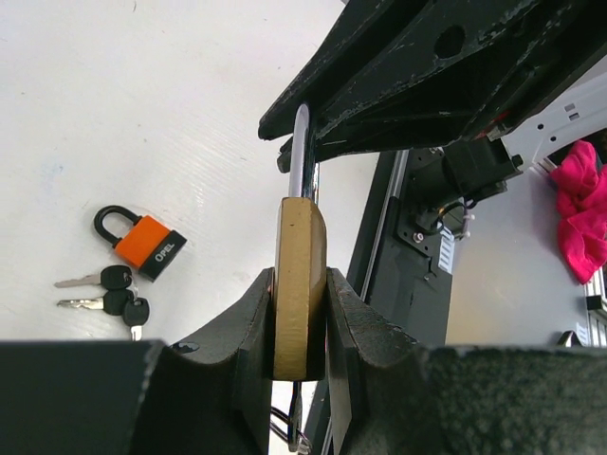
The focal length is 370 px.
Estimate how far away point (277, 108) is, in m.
0.148
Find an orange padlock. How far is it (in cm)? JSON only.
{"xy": [150, 245], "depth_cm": 31.1}
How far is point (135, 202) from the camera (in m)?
0.336
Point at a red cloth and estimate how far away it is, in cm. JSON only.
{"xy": [582, 187], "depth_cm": 75.1}
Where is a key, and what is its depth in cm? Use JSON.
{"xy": [136, 313], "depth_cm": 30.1}
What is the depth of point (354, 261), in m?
0.456
